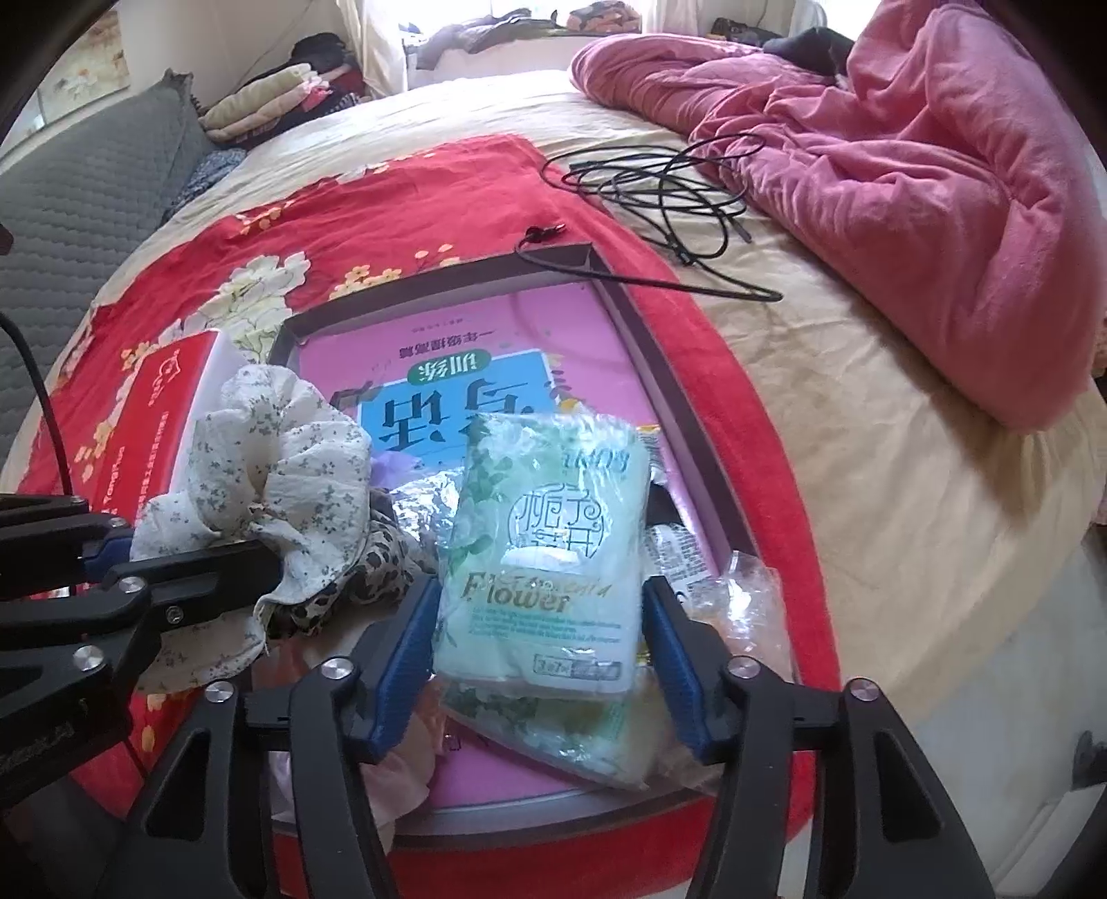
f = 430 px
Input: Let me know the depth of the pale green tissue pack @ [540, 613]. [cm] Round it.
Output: About 10 centimeters.
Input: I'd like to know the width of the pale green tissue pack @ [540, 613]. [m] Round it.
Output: About 0.05 meters.
